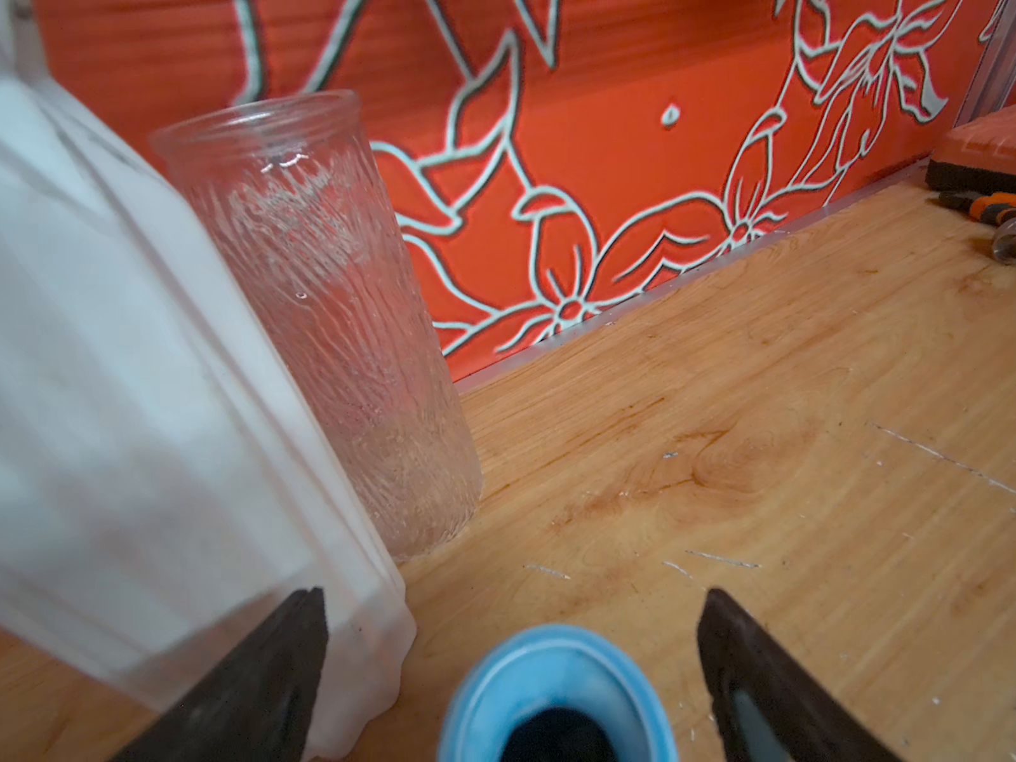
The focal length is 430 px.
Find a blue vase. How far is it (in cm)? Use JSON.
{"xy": [554, 668], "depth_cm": 8.2}
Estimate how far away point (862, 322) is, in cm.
33.0
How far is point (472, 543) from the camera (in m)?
0.24
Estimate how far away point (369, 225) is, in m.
0.15
